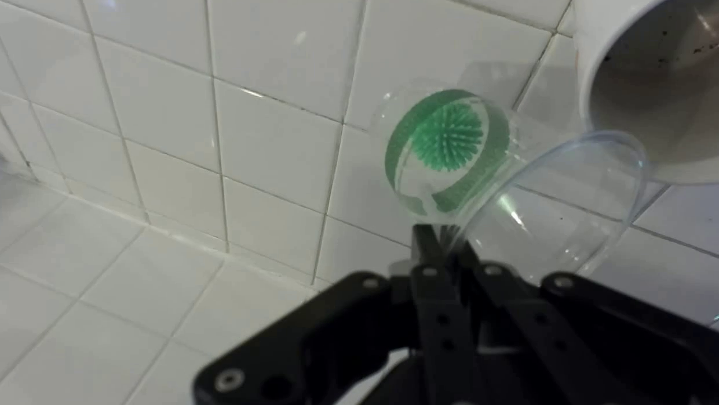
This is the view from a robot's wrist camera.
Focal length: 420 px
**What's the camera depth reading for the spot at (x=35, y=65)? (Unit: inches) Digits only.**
16.3

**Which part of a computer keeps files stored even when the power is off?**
The storage drive, such as an SSD.

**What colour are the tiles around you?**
The tiles are white.

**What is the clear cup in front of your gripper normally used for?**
It is normally used for holding drinks.

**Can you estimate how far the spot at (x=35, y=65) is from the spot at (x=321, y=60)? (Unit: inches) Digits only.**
12.0

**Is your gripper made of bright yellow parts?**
No, its parts are black.

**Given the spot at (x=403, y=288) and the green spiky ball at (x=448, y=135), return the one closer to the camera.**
spot at (x=403, y=288)

